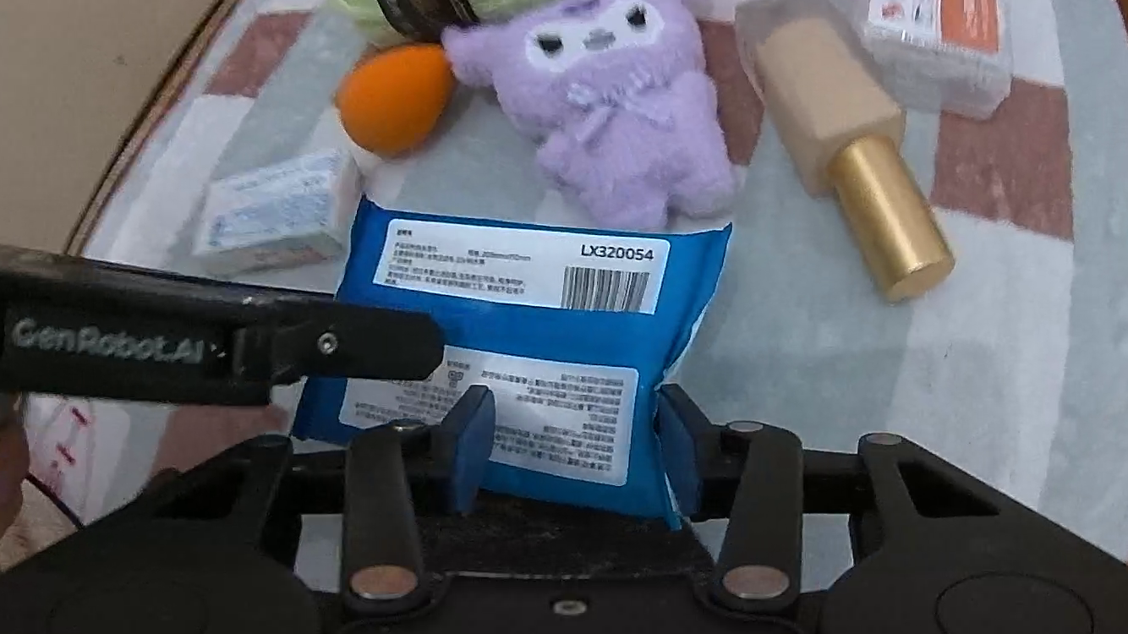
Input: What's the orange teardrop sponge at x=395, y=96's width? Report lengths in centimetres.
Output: The orange teardrop sponge at x=395, y=96: about 4.9 cm.
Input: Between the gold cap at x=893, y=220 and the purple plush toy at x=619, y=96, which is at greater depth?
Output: The purple plush toy is further away.
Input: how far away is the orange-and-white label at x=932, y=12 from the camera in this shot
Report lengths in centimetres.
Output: 17.6 cm, roughly.
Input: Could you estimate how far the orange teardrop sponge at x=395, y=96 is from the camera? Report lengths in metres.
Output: Its depth is about 0.233 m.
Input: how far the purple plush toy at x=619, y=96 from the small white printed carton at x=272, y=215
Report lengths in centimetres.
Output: Around 14.8 cm.
